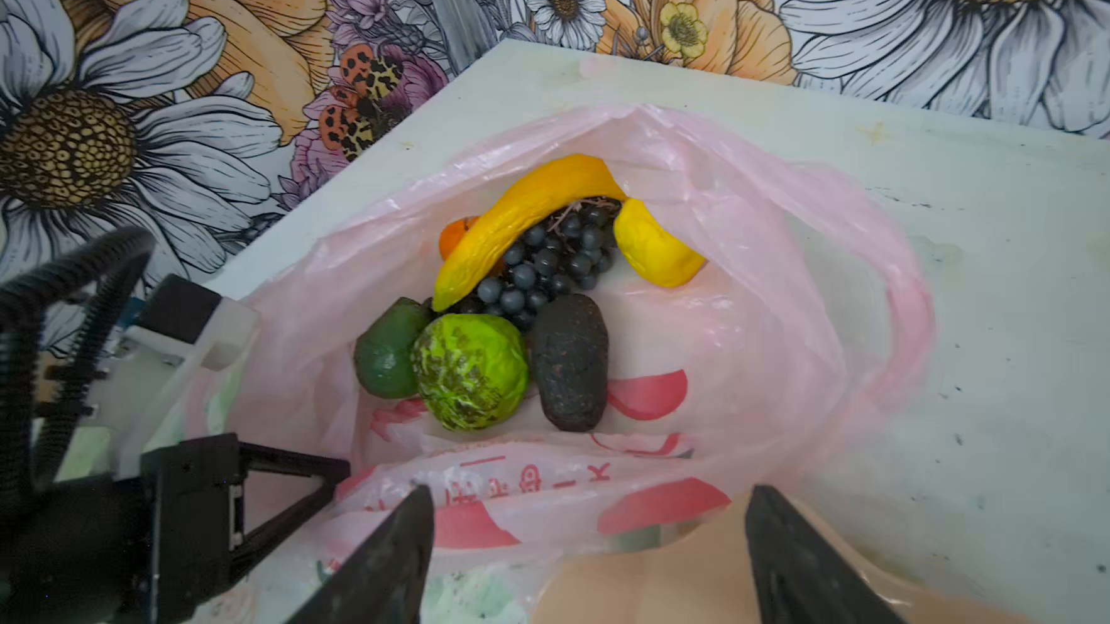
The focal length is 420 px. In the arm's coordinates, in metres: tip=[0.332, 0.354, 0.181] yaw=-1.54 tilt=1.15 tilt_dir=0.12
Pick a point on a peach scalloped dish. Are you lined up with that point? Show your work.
Peach scalloped dish: pixel (654, 587)
Spot straight below the gripper: (643, 564)
Gap right in the picture ~ 0.005 m
Gap up in the picture ~ -0.008 m
Picture right, in the arm's axes = (cos(yaw), sin(yaw)) = (cos(-1.54), sin(-1.54)) = (0.031, -1.000)
Picture up, in the arm's axes = (-sin(yaw), cos(yaw)) = (1.000, 0.031)
Move = gap right * picture right + gap up * picture up = 0.005 * (0.031, -1.000) + (-0.008) * (1.000, 0.031) = (-0.008, -0.005) m
Goal = tip + move = (0.332, 0.354) + (-0.008, -0.005) = (0.324, 0.349) m
Length of the move = sqrt((-0.008)**2 + (-0.005)**2) = 0.009 m
Lined up (within 0.02 m)? 0.009 < 0.02, so yes
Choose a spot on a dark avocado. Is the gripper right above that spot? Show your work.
Dark avocado: pixel (571, 370)
Spot straight below the gripper: (643, 564)
Gap right in the picture ~ -0.039 m
Gap up in the picture ~ 0.094 m
Picture right, in the arm's axes = (cos(yaw), sin(yaw)) = (cos(-1.54), sin(-1.54)) = (0.031, -1.000)
Picture up, in the arm's axes = (-sin(yaw), cos(yaw)) = (1.000, 0.031)
Move = gap right * picture right + gap up * picture up = -0.039 * (0.031, -1.000) + 0.094 * (1.000, 0.031) = (0.093, 0.042) m
Goal = tip + move = (0.332, 0.354) + (0.093, 0.042) = (0.425, 0.396) m
Length of the move = sqrt(0.093**2 + 0.042**2) = 0.102 m
Lined up (within 0.02 m)? 0.102 >= 0.02, so no
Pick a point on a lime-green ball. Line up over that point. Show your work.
Lime-green ball: pixel (471, 372)
Spot straight below the gripper: (643, 564)
Gap right in the picture ~ -0.097 m
Gap up in the picture ~ 0.090 m
Picture right, in the arm's axes = (cos(yaw), sin(yaw)) = (cos(-1.54), sin(-1.54)) = (0.031, -1.000)
Picture up, in the arm's axes = (-sin(yaw), cos(yaw)) = (1.000, 0.031)
Move = gap right * picture right + gap up * picture up = -0.097 * (0.031, -1.000) + 0.090 * (1.000, 0.031) = (0.087, 0.100) m
Goal = tip + move = (0.332, 0.354) + (0.087, 0.100) = (0.419, 0.454) m
Length of the move = sqrt(0.087**2 + 0.100**2) = 0.133 m
Lined up already (within 0.02 m)? 0.133 >= 0.02, so no
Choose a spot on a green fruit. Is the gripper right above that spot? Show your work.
Green fruit: pixel (385, 349)
Spot straight below the gripper: (643, 564)
Gap right in the picture ~ -0.167 m
Gap up in the picture ~ 0.114 m
Picture right, in the arm's axes = (cos(yaw), sin(yaw)) = (cos(-1.54), sin(-1.54)) = (0.031, -1.000)
Picture up, in the arm's axes = (-sin(yaw), cos(yaw)) = (1.000, 0.031)
Move = gap right * picture right + gap up * picture up = -0.167 * (0.031, -1.000) + 0.114 * (1.000, 0.031) = (0.109, 0.171) m
Goal = tip + move = (0.332, 0.354) + (0.109, 0.171) = (0.441, 0.525) m
Length of the move = sqrt(0.109**2 + 0.171**2) = 0.203 m
Lined up (within 0.02 m)? 0.203 >= 0.02, so no
